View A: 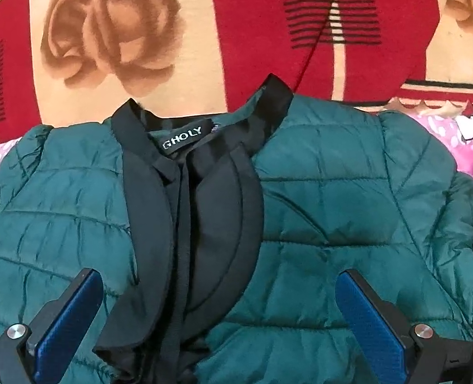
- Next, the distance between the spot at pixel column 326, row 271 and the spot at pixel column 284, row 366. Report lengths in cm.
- 6.2 centimeters
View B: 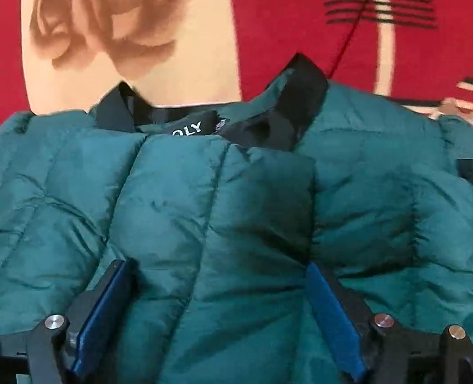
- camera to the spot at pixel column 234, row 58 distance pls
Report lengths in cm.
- 20.3 centimeters
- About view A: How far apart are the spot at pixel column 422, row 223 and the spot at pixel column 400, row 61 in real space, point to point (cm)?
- 18.5 centimeters
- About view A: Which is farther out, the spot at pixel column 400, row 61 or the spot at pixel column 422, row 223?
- the spot at pixel column 400, row 61
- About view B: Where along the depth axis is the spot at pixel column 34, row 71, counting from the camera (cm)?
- 23.8 centimeters
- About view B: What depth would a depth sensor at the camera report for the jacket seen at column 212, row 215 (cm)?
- 11.1 centimeters
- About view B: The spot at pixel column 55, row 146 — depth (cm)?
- 14.0 centimeters
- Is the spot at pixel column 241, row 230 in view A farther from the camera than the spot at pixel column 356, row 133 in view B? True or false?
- true
